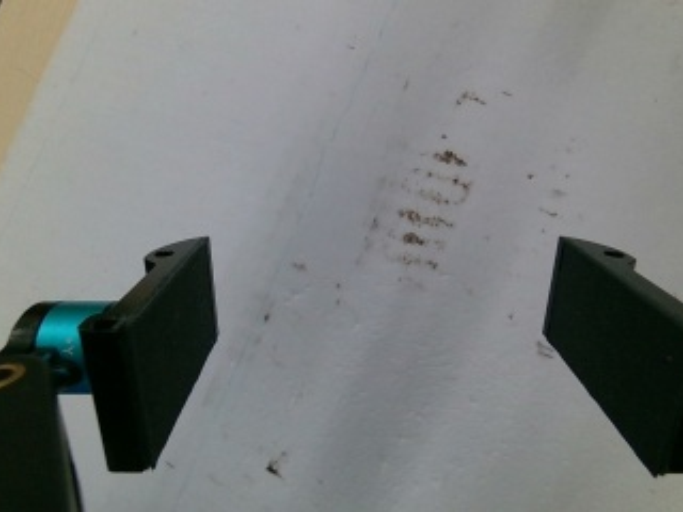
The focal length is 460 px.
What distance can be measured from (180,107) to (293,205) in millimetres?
96

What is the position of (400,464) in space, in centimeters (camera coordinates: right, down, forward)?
(2.8, 10.0, 22.1)

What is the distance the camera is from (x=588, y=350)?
0.09 m

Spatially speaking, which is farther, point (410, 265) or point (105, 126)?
point (105, 126)

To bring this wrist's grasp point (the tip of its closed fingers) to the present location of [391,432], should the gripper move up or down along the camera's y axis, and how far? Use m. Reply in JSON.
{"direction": "down", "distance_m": 0.078}

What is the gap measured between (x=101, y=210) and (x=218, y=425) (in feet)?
0.48

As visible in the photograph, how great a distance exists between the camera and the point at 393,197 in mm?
240

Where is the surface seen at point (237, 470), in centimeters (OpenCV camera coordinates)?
(-5.3, 11.0, 23.7)

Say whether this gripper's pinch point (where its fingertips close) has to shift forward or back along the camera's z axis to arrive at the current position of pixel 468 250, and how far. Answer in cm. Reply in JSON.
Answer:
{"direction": "forward", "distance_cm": 11.5}

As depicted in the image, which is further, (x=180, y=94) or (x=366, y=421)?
(x=180, y=94)

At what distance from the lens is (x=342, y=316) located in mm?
237

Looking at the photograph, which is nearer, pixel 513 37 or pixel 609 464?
pixel 609 464

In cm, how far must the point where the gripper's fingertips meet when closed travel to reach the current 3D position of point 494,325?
12.8

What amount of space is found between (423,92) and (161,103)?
156 millimetres

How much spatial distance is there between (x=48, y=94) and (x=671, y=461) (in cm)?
35.8

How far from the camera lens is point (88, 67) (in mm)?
294

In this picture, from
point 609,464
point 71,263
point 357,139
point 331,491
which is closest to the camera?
point 609,464

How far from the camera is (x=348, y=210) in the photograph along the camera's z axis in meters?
0.24

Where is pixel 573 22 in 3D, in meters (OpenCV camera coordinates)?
(0.117, -0.119, 0.233)

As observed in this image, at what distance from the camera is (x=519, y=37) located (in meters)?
0.24

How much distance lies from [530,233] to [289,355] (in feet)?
0.44

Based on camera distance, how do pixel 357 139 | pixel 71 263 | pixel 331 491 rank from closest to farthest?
pixel 331 491
pixel 357 139
pixel 71 263

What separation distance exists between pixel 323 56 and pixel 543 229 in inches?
5.94

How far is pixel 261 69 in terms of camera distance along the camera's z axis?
0.27 meters

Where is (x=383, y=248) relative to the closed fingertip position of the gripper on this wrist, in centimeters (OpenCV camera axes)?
(1.2, -1.1, 12.4)

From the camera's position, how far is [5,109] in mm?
315

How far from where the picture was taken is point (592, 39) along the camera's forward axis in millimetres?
230
